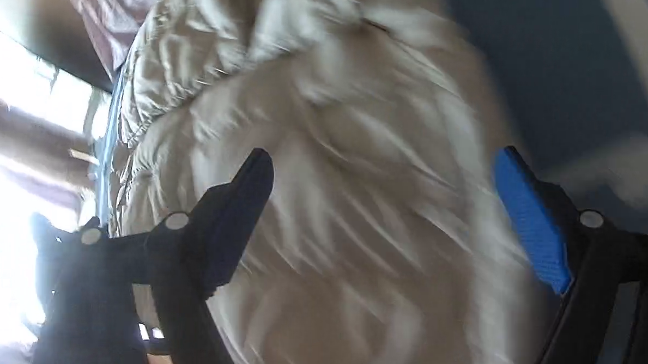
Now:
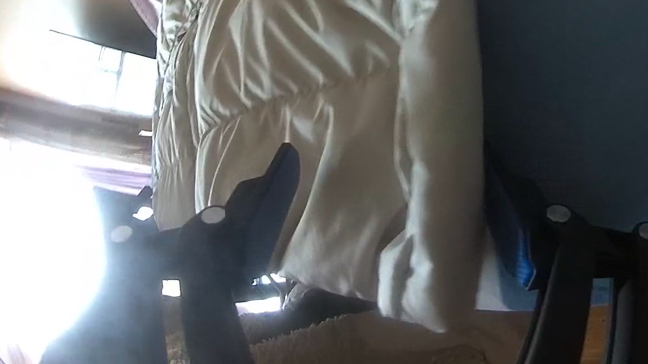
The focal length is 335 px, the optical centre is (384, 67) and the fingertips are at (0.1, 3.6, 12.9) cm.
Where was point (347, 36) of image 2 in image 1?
[418, 239]
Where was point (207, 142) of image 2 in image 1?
[235, 290]
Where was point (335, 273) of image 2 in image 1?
out of view
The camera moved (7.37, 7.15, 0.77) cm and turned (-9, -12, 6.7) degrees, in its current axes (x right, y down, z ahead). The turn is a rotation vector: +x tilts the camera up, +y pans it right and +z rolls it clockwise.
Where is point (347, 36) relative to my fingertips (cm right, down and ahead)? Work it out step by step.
Match in image 1: (418, 239)
Lens distortion: significant, but it mostly cancels in the depth
Without the rotation = (418, 239) rotated by (9, 12, -6.7) degrees = (504, 175)
Shift in x = 504 − 347 = 157 px
Pixels from centre = 504 − 384 = 120 px
Depth = (focal length × move right − pixels from centre × move ahead) / shift = (335 × 7.37 − 120 × 0.77) / 157 = (2468.95 − 92.4) / 157 = 2376.55 / 157 = 15.1 cm
Right of the camera = (x − centre x) × depth / focal length = (347 − 384) × 15.1 / 335 = -1.7 cm
Down from the camera = (y − centre y) × depth / focal length = (36 − 67) × 15.1 / 335 = -1.4 cm
Offset = (right, down, depth) − fingertips = (-1.7, -1.4, 15.1) − (0.1, 3.6, 12.9) = (-1.8, -5.0, 2.2) cm
If I closed now, would that point be between the fingertips? no
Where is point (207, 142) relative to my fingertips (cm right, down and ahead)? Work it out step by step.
Match in image 1: (235, 290)
Lens distortion: significant, but it mostly cancels in the depth
Without the rotation = (235, 290) rotated by (9, 12, -6.7) degrees = (341, 220)
Shift in x = 341 − 207 = 134 px
Pixels from centre = 341 − 384 = -43 px
Depth = (focal length × move right − pixels from centre × move ahead) / shift = (335 × 7.37 − (-43) × 0.77) / 134 = (2468.95 − (-33.11)) / 134 = 2502.06 / 134 = 18.7 cm
Right of the camera ≈ -11.2 cm
Down from the camera ≈ 4.8 cm
Offset = (right, down, depth) − fingertips = (-11.2, 4.8, 18.7) − (0.1, 3.6, 12.9) = (-11.3, 1.2, 5.8) cm
If I closed now, would that point be between the fingertips? no
